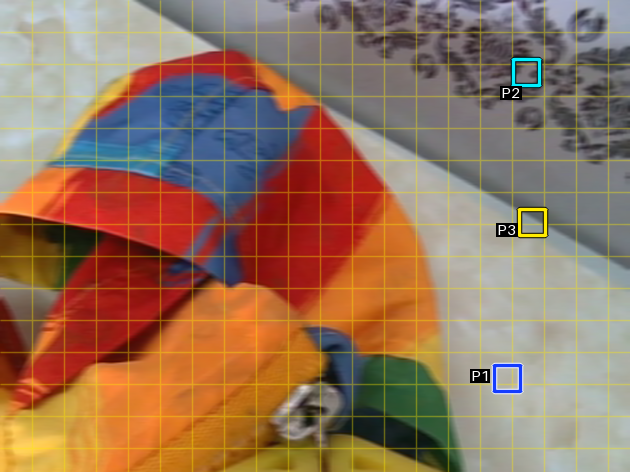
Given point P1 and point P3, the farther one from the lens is point P3.
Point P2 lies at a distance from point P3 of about 8.6 cm.
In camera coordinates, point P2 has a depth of 25.0 cm.
